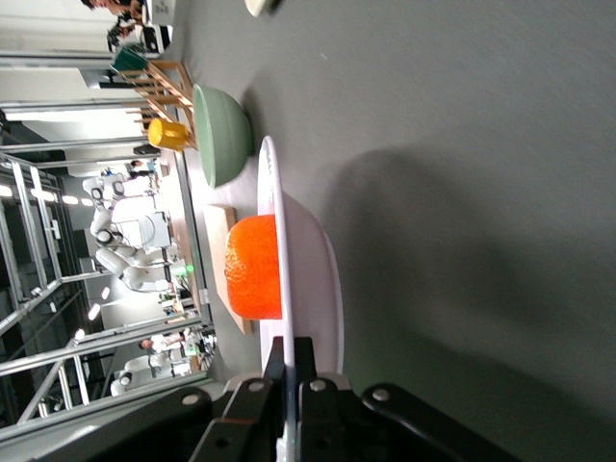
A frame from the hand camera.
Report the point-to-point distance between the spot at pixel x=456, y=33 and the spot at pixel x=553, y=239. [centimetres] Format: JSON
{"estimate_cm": 9.3}
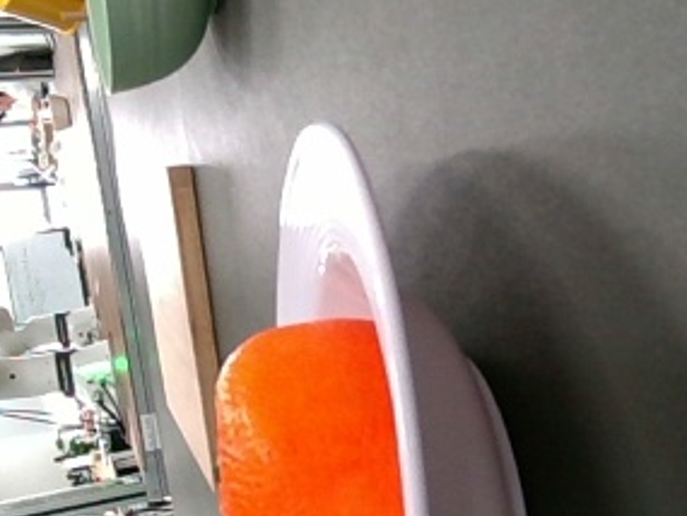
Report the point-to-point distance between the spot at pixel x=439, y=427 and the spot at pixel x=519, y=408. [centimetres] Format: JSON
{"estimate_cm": 5.3}
